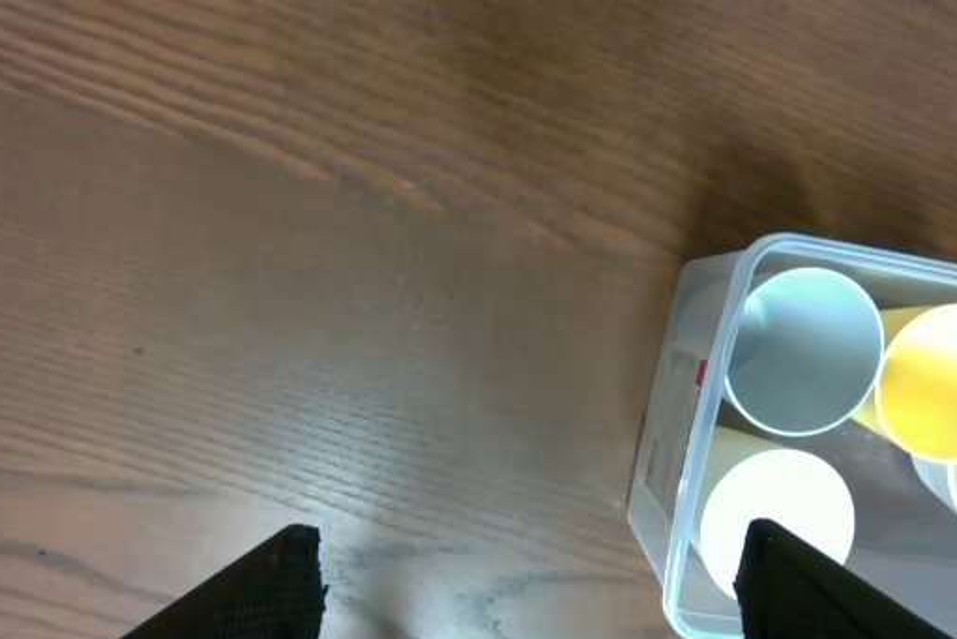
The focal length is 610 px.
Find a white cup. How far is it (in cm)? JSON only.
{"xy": [806, 358], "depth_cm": 31.4}
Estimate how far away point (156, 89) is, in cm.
30.4
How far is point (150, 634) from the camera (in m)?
0.061
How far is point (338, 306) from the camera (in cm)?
33.0
